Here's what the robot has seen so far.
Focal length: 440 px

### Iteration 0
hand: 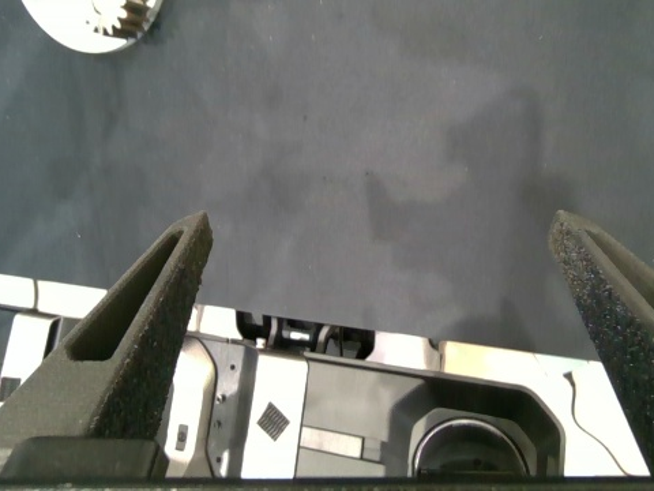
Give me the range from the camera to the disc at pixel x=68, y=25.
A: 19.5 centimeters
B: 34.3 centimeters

B


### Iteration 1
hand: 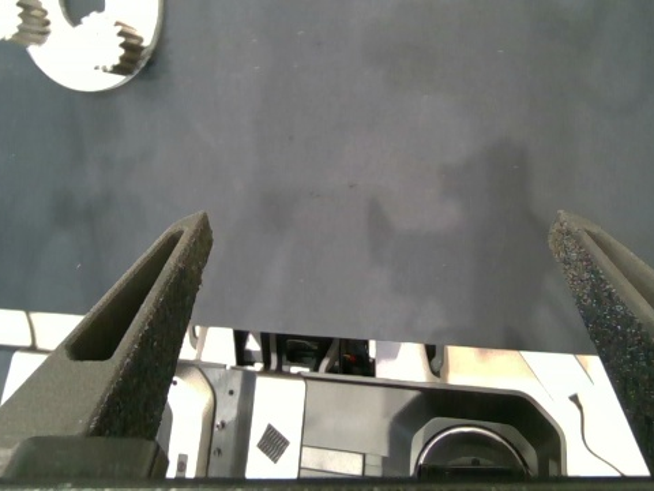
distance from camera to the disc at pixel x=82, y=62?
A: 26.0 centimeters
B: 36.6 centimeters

B

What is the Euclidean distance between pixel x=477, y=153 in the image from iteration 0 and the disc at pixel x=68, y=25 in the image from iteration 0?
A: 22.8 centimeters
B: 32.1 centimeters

B

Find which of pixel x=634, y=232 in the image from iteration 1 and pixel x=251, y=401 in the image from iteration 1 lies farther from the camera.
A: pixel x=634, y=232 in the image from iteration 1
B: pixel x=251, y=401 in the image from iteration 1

B

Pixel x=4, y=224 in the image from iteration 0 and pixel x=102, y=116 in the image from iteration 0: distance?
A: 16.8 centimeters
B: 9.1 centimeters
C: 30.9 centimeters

A

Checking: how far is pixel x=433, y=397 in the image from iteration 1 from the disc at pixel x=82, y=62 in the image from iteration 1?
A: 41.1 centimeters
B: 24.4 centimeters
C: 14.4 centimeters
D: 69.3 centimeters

A

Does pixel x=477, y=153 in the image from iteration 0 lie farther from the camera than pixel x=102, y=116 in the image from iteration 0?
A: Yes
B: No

B

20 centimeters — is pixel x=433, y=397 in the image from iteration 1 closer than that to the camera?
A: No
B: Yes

A

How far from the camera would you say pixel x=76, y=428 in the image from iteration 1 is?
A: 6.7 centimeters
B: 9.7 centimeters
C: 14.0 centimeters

A

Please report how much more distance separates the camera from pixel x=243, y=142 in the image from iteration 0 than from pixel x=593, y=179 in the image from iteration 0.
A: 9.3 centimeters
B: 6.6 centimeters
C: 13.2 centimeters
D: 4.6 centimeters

B

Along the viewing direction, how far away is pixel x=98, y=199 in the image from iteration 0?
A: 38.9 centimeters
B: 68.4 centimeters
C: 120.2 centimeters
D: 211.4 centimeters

A

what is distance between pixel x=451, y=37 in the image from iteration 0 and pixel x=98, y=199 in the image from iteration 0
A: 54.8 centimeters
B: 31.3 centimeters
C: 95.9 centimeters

B

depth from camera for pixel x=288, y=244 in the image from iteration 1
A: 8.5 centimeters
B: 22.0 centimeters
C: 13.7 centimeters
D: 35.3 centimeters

D

